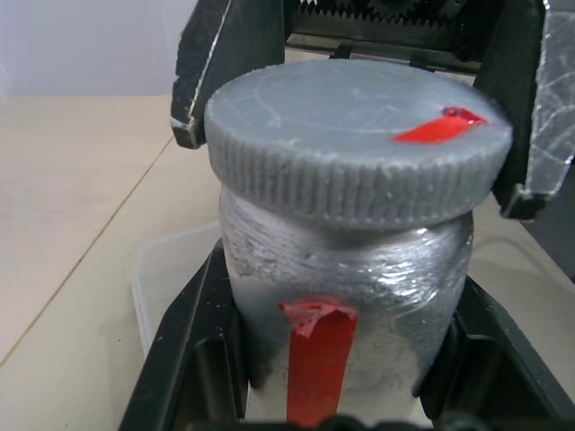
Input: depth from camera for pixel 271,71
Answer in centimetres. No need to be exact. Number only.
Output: 6
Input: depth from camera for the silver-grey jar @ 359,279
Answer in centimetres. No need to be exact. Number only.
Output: 5
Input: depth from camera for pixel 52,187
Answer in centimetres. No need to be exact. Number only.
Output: 37
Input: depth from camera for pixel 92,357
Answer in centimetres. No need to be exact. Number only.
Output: 21
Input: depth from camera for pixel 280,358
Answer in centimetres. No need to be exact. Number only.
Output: 6
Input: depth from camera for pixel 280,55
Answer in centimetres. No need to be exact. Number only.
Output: 9
